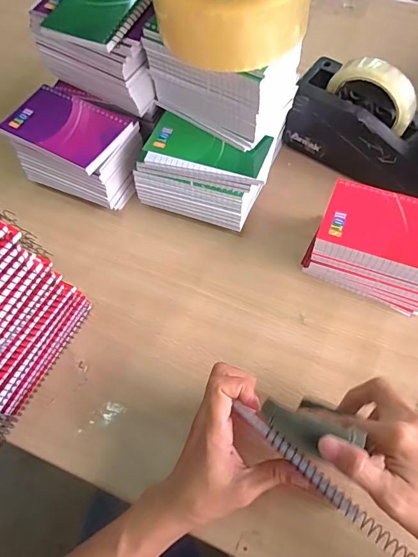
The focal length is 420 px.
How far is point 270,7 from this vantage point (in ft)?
1.039

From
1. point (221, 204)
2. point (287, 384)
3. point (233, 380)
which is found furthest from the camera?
point (221, 204)

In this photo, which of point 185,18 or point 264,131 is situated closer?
point 185,18

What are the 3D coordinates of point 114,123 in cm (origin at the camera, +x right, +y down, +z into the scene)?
(-10.6, -17.6, 47.5)

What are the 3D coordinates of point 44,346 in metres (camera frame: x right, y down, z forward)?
(-0.158, 0.065, 0.413)

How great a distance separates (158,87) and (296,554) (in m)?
0.478

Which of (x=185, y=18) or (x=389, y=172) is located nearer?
(x=185, y=18)

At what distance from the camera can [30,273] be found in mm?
354

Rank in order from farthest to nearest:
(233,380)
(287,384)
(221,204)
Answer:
(221,204)
(287,384)
(233,380)

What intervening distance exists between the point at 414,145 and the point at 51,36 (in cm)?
39.8

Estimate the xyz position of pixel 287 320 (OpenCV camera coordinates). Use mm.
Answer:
(84, 45, 446)

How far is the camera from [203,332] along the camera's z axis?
44.4 centimetres

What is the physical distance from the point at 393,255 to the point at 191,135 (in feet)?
0.823

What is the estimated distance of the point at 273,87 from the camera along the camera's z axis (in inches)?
15.21

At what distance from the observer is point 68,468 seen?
400mm

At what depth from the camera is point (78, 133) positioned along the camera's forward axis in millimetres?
468

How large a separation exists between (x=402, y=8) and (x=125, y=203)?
0.590 m

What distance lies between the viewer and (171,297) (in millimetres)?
467

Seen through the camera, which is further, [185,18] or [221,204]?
[221,204]

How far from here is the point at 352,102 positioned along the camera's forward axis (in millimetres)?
467

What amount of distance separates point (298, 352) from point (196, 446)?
0.151 meters

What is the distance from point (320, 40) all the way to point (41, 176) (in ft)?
1.542

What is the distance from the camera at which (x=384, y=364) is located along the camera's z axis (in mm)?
415
